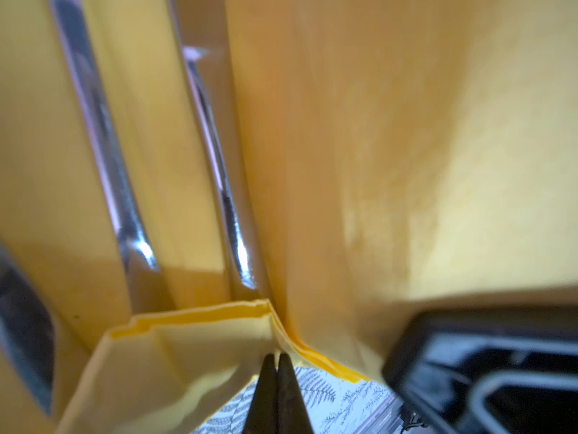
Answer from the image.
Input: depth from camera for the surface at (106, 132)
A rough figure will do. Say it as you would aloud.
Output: forty-nine millimetres
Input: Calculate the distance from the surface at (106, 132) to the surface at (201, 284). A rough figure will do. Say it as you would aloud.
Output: forty-four millimetres
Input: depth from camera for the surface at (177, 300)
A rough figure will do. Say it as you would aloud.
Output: sixty-nine millimetres
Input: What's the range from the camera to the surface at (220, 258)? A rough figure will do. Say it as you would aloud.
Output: seventy-four millimetres
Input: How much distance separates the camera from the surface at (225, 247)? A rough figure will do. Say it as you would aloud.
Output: seventy-four millimetres
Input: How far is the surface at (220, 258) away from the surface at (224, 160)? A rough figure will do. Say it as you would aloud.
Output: twenty-eight millimetres
